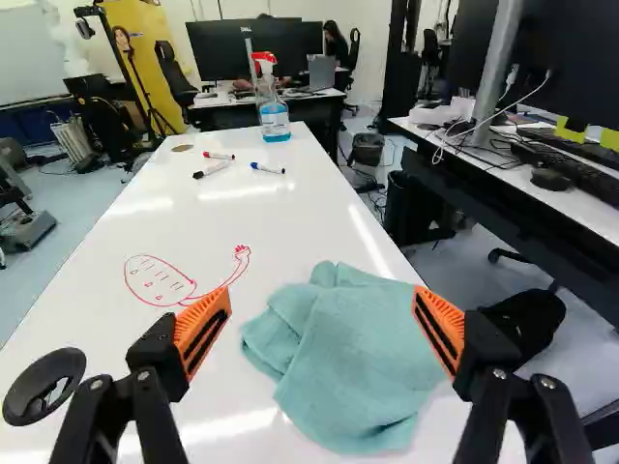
Taking depth into account, the tabletop at (318, 209) and the spray bottle at (275, 119) are 0.51 m apart.
Subtracting the depth of the red drawing at (161, 280) from that of the tabletop at (318, 209) gives 0.15 m.
Checking the black marker at (211, 170) against point (359, 399), the one with less depth is point (359, 399).
Measured point to point, the red drawing at (161, 280) and the crumpled towel at (352, 362) are 0.32 m apart.
Of the crumpled towel at (352, 362) and the spray bottle at (275, 119), the more distant from the viewpoint is the spray bottle.
The scene depth at point (353, 23) is 4.43 m.
Of point (219, 69) and the blue marker at (264, 168), the one with the larger depth is point (219, 69).
